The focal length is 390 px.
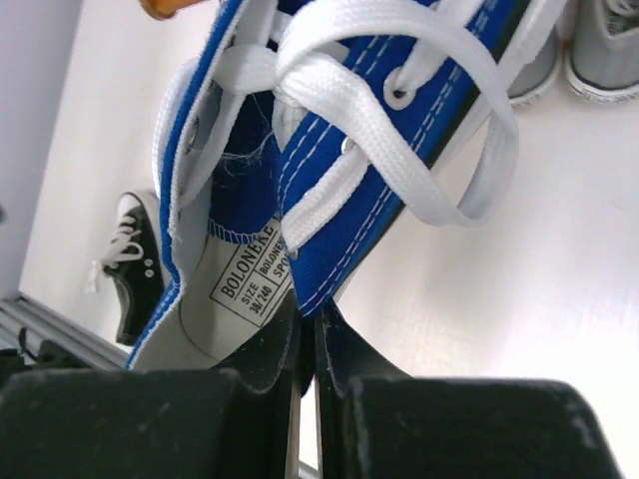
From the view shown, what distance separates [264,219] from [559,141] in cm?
30.5

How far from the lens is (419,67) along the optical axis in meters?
0.093

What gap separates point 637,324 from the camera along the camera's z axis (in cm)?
29.3

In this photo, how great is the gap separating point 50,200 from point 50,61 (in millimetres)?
286

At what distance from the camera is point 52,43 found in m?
0.770

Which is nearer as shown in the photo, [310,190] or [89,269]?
[310,190]

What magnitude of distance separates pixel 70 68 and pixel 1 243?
1.222 ft

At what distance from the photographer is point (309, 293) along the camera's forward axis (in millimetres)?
112

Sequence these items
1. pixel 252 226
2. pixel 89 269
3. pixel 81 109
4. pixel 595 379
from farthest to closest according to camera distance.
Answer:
pixel 81 109 > pixel 89 269 > pixel 595 379 > pixel 252 226

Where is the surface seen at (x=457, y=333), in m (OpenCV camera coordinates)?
(0.126, 0.083, 0.355)

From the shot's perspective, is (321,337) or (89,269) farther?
(89,269)

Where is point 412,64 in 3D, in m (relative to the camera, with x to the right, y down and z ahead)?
(0.022, -0.042, 0.092)

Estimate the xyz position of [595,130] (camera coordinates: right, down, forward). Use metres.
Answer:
(0.228, -0.093, 0.319)

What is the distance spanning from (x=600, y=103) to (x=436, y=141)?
0.312 meters

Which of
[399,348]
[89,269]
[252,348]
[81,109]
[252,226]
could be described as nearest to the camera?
[252,348]

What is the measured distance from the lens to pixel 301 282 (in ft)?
0.363

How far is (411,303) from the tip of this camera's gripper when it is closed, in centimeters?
25.1

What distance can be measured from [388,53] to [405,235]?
30.7cm

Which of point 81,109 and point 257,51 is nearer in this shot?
point 257,51

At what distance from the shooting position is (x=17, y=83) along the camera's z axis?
2.423ft

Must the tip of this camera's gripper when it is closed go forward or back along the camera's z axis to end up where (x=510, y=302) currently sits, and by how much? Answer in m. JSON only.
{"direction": "forward", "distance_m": 0.188}

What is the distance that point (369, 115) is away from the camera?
0.088m

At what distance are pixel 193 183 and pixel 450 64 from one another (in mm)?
76

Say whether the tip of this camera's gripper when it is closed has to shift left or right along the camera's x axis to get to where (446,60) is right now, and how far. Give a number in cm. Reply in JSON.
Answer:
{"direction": "right", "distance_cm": 3.5}

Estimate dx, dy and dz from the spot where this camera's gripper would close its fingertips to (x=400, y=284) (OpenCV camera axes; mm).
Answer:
(84, 21, 238)

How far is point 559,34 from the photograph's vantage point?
291 mm

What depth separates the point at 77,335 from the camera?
0.647 meters
